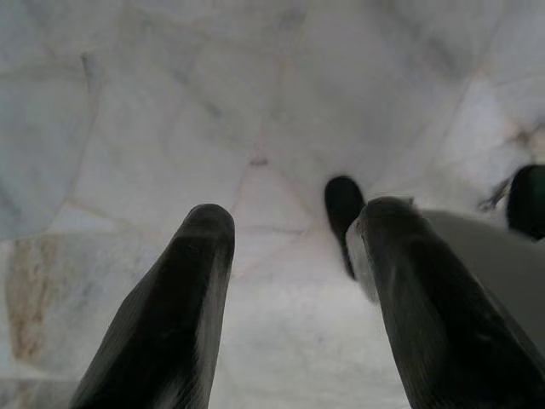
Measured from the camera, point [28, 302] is 76cm away.
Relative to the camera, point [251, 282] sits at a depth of 70cm.
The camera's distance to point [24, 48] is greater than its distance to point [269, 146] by 10cm.
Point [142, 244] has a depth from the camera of 70cm.
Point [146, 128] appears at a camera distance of 69cm.
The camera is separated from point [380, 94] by 63cm.
